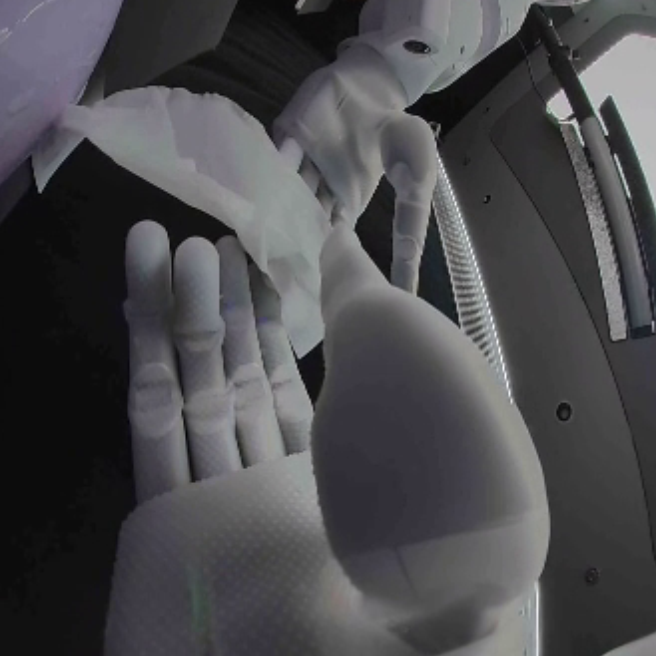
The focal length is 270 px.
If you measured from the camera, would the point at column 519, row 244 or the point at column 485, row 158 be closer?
point at column 519, row 244

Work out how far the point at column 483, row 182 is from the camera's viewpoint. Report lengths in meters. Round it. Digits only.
1.8

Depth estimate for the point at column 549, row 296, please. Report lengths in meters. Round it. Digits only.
1.2

